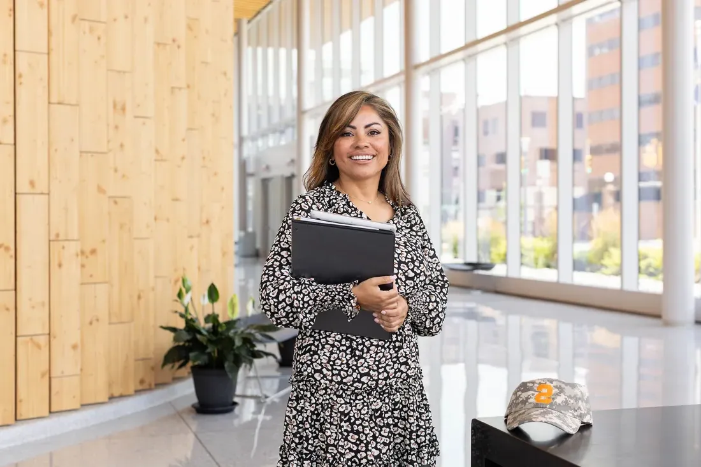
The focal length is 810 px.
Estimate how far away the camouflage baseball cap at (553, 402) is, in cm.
191.9
